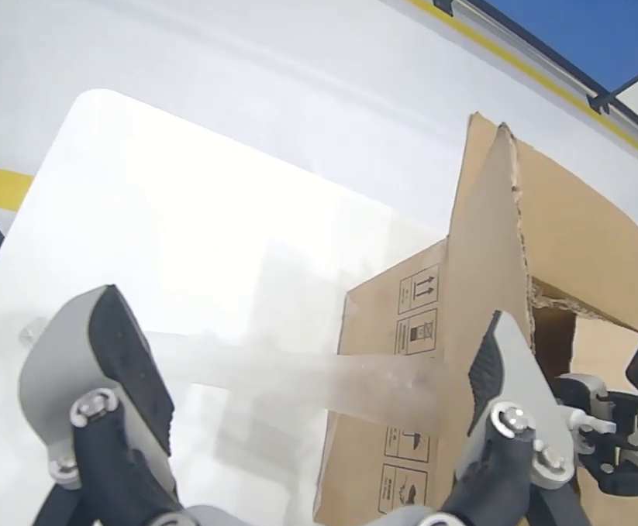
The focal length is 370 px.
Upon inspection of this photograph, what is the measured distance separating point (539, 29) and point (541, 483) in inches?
114.55

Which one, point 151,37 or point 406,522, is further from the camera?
point 151,37

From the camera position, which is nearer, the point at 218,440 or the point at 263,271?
the point at 218,440

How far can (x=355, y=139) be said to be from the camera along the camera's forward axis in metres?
1.453

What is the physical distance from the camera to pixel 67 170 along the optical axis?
1.117ft

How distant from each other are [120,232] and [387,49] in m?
1.759

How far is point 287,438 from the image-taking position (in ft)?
1.134

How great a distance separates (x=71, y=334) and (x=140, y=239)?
0.293m

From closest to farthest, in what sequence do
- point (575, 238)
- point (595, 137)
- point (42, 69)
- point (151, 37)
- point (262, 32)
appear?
point (575, 238) → point (42, 69) → point (151, 37) → point (262, 32) → point (595, 137)

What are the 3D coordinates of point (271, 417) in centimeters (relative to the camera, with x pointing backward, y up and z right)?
(-34.6, -15.0, -4.5)

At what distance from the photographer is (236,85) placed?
128.0cm

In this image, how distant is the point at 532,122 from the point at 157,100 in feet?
6.626

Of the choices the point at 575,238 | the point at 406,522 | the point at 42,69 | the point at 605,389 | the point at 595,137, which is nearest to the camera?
the point at 406,522

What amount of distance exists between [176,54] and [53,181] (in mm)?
1080

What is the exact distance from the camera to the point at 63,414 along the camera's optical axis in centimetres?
7.6

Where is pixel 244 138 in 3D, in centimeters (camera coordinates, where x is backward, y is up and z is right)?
(-121.3, 39.9, -23.8)

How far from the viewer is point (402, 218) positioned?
0.516 m

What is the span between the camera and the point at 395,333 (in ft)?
1.029

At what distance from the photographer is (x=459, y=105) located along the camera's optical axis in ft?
6.128

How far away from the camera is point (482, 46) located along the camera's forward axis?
7.193 feet

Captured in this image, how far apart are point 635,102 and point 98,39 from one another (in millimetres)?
3360

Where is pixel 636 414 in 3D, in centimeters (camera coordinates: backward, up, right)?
(-27.2, -11.7, 24.6)

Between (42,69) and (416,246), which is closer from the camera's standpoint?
(416,246)
